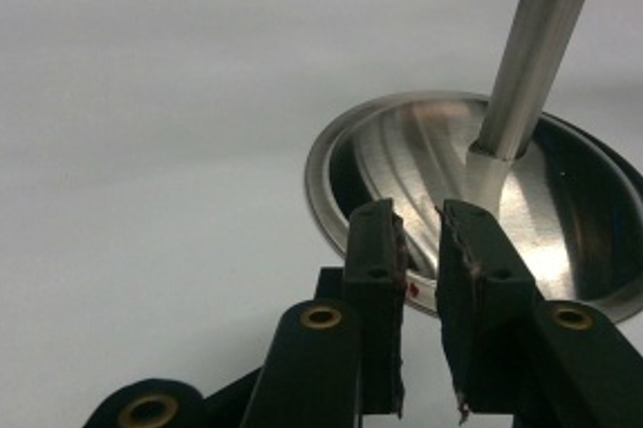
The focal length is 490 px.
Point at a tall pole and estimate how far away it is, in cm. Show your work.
Position in the image: (541, 48)
Edge pixels: (508, 43), (558, 63)
Size in the image = sqrt((558 - 508)^2 + (63 - 43)^2) = 54 px
Physical size ≈ 1.7 cm
Depth = focal length * physical size / size in the image = 490 * 1.7 / 54 = 15.4 cm
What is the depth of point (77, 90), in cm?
21.8
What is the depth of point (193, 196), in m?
0.18
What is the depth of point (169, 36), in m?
0.27
